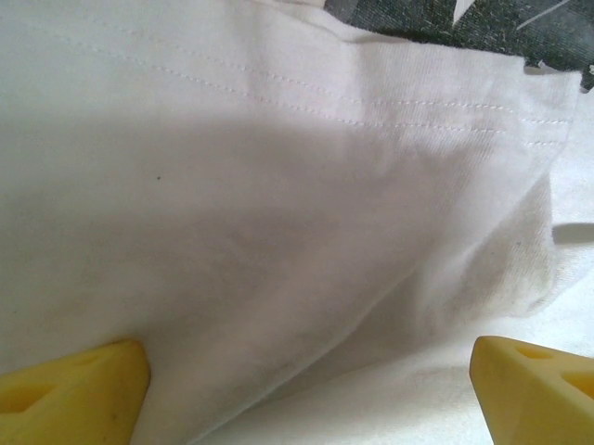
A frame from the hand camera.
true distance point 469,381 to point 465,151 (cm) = 7.4
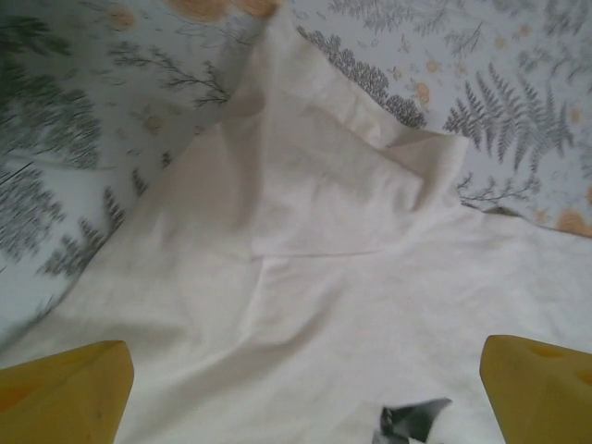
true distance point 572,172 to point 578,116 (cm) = 6.2
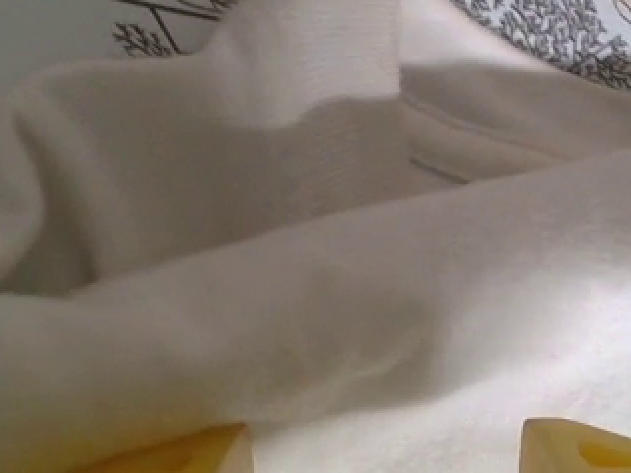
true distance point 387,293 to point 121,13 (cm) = 5.5
